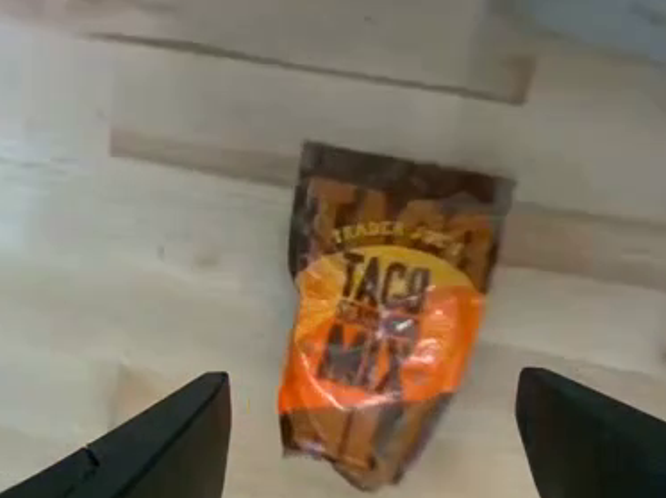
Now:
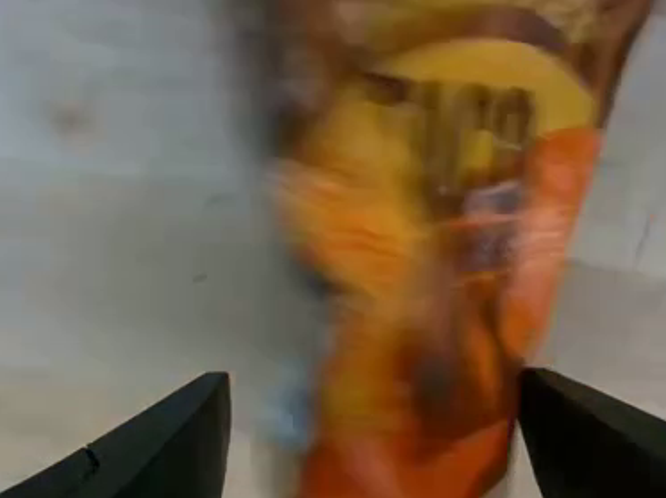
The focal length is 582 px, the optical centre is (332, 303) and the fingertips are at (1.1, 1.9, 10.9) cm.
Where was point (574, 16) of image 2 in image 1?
[449, 244]
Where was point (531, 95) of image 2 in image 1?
[429, 270]
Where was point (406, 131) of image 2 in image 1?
[361, 273]
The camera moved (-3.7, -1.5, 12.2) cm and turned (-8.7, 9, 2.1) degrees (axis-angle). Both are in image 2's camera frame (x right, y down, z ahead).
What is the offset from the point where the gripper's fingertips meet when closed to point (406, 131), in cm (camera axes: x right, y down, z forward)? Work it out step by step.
Same point in image 1: (361, 273)
Lens distortion: small
With the camera's turn undone = (361, 273) rotated by (8.7, -9, -2.1) degrees = (266, 183)
Shift in x = 266 − 406 = -140 px
Pixels from centre = 266 − 332 = -66 px
Depth = (focal length × move right − pixels from centre × move ahead) / shift = (582 × (-3.7) − (-66) × 12.2) / (-140) = (-2153.4 − (-805.2)) / (-140) = -1348.2 / (-140) = 9.6 cm
Right of the camera = (x − centre x) × depth / focal length = (406 − 332) × 9.6 / 582 = 1.2 cm
Down from the camera = (y − centre y) × depth / focal length = (131 − 303) × 9.6 / 582 = -2.8 cm
From the fingertips = (right, down, depth) − fingertips = (1.2, -2.8, 9.6) − (1.1, 1.9, 10.9) = (0.1, -4.7, -1.3) cm
Between the fingers? no
